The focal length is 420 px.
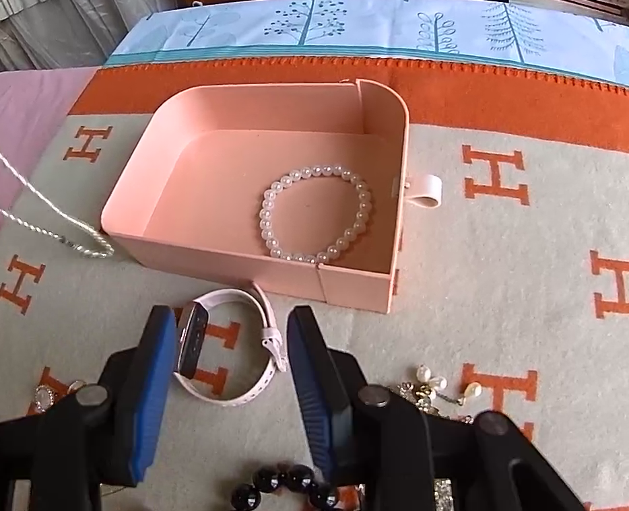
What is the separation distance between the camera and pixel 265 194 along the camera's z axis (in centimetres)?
26.5

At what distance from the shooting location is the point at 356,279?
19.2cm

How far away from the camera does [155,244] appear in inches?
8.55

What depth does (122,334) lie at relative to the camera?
0.793ft

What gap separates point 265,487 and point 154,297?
139mm

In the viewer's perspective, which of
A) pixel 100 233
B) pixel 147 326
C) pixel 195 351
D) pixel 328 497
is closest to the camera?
pixel 147 326

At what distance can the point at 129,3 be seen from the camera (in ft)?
3.25

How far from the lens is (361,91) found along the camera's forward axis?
25.0cm

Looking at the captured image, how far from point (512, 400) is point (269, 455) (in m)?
0.13

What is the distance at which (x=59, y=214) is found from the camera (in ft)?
0.97

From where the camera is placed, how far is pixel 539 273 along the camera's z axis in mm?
222

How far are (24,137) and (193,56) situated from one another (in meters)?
0.42

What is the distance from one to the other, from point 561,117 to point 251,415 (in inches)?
11.88

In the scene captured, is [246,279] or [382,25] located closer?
[246,279]

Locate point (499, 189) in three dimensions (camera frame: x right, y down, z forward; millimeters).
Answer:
(124, -39, 251)

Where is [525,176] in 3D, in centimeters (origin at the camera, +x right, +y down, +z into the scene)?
(14.7, -4.8, 25.2)

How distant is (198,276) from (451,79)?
246 mm

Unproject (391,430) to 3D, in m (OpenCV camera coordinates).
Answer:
(0.016, 0.033, 0.073)

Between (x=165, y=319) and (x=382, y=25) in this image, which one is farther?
(x=382, y=25)

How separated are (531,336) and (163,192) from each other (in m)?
0.26

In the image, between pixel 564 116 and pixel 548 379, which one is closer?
pixel 548 379

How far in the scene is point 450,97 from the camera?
0.29 meters

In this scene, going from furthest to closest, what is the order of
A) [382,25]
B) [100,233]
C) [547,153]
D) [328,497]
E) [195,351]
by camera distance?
[382,25], [100,233], [547,153], [195,351], [328,497]
